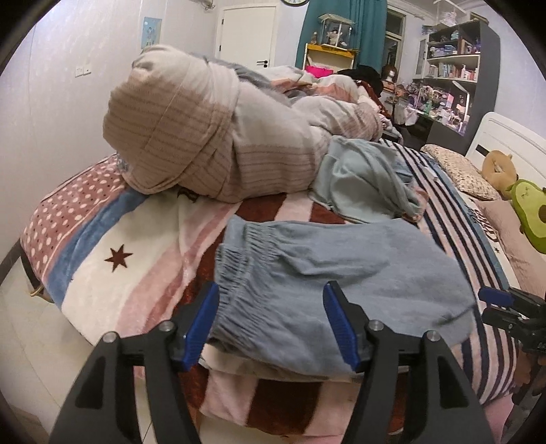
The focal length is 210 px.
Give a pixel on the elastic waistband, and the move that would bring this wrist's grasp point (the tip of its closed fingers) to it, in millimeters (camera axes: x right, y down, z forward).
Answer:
[239, 259], offset (-27, -10, 41)

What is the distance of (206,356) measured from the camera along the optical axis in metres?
0.18

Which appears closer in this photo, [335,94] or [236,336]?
[236,336]

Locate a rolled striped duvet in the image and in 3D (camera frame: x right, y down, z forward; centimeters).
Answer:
(191, 129), at (-11.2, -14.0, 25.5)

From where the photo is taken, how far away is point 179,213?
1.160 ft

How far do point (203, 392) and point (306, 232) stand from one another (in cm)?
22.3

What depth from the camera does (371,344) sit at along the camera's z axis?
2.55 inches

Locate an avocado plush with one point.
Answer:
(529,211)

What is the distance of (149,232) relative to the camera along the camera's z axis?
318 millimetres

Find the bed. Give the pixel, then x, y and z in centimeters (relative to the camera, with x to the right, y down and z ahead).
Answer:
(112, 236), at (-28.3, 1.2, 29.4)

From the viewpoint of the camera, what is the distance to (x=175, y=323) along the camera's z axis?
7.4 cm

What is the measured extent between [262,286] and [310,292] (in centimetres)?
4.5

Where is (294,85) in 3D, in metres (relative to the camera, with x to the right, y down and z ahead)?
(0.073, -0.457, 0.547)

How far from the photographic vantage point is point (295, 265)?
0.19 meters

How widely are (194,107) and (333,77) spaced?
68.3cm

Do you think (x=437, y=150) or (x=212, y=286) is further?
(x=437, y=150)

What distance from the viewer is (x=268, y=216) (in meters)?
0.38

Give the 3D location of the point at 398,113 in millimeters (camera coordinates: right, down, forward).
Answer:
(1373, -1260, 1702)

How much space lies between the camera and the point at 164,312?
0.727ft

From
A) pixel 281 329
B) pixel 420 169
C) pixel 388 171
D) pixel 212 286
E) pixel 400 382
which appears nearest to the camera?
pixel 212 286

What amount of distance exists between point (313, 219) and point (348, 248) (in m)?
0.17
